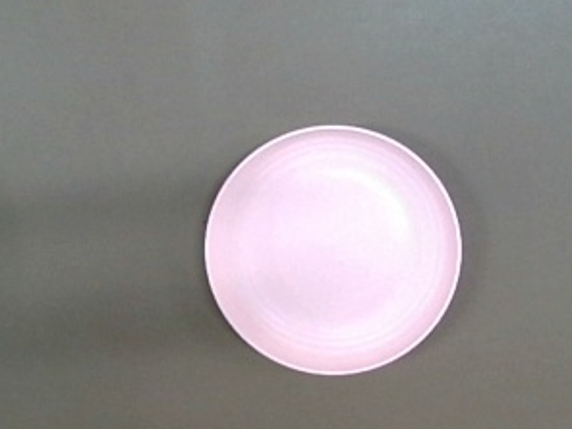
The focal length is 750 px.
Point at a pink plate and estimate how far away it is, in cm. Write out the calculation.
Position in the image: (335, 254)
Endpoints: (203, 251), (460, 251)
Size in pixels = 460 - 203 = 257 px
True size ~ 19.8 cm
Depth = focal length * true size / size in pixels = 750 * 19.8 / 257 = 57.8 cm
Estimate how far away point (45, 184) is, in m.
0.594
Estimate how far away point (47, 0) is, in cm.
57.2
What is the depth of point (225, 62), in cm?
57.8
